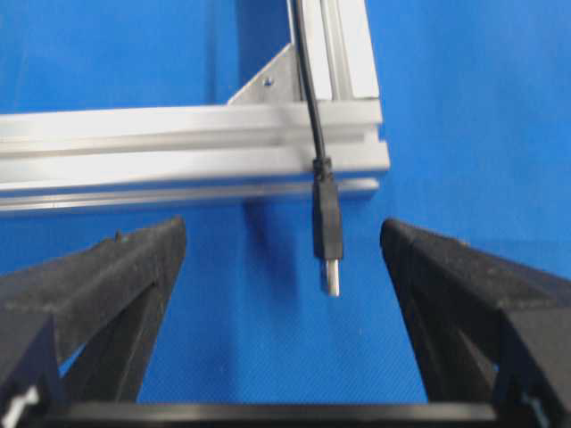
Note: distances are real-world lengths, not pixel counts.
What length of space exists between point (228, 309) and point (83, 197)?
69 millimetres

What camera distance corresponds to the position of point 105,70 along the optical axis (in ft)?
0.819

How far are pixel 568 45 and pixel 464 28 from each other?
0.052 meters

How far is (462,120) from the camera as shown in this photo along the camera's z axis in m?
0.254

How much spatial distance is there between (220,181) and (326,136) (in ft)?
0.146

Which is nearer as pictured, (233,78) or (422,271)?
(422,271)

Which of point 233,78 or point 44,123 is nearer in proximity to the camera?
point 44,123

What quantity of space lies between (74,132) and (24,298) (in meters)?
0.134

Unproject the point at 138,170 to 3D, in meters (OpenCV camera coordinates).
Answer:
(-0.049, -0.014, 0.206)

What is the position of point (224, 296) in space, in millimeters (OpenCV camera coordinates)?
(-20, 33, 218)

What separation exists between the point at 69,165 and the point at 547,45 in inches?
8.91

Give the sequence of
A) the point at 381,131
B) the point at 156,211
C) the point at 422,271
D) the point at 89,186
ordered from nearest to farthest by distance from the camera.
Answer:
the point at 422,271 → the point at 89,186 → the point at 156,211 → the point at 381,131

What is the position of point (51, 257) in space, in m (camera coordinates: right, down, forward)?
(-0.086, 0.018, 0.218)

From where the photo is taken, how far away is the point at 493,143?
0.251 metres

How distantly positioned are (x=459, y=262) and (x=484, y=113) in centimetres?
16.8

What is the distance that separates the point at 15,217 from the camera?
222 mm

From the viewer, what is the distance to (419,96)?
257mm

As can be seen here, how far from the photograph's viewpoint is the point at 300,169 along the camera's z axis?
0.212m

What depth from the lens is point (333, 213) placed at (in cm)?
20.4

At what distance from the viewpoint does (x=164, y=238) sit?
0.444 feet

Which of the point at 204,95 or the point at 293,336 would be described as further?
the point at 204,95

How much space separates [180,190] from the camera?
219 mm

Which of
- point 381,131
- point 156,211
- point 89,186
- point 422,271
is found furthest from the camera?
point 381,131
